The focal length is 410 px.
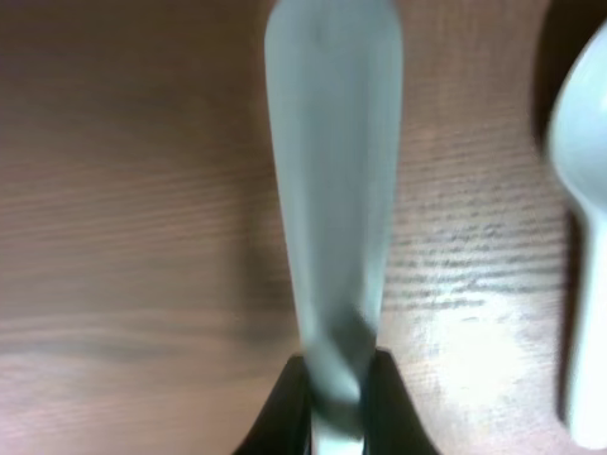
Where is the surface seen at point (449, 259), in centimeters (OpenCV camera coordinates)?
(5.0, 1.1, 13.7)

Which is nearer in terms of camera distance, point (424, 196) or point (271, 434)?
point (271, 434)

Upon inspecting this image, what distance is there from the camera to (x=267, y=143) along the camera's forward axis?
12.4 centimetres

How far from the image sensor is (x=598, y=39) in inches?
3.91

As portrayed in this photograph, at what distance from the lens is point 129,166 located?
129mm

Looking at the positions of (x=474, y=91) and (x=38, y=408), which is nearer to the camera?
(x=474, y=91)

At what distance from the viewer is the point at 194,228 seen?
0.136m

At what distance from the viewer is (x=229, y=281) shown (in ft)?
0.469

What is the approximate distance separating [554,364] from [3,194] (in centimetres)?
20.3

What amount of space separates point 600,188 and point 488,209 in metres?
0.032

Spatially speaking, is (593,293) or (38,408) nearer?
(593,293)

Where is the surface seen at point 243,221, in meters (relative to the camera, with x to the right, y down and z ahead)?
(-0.019, -0.002, 0.135)

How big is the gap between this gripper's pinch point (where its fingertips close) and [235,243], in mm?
58

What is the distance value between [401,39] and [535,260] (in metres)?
0.086

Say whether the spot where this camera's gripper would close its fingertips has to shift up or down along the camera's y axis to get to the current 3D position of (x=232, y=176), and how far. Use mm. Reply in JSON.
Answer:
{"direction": "up", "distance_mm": 50}

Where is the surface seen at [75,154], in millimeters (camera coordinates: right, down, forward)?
(-70, -22, 128)

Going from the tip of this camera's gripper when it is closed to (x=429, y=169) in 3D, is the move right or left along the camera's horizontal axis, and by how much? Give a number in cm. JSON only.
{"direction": "right", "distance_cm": 3.5}

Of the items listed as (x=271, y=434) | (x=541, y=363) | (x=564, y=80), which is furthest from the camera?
(x=541, y=363)

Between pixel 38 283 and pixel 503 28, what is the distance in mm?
169

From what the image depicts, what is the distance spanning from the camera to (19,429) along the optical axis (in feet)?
0.567

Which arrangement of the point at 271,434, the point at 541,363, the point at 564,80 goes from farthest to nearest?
the point at 541,363 > the point at 564,80 > the point at 271,434

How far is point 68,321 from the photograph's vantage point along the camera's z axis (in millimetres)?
152

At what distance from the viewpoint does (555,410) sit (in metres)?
0.161

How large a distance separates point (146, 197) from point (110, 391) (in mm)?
84

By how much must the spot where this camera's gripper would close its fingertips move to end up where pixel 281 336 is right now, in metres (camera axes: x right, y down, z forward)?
(-0.013, 0.006, 0.056)

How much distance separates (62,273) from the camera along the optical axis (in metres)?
0.144

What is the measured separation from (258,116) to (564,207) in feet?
0.334
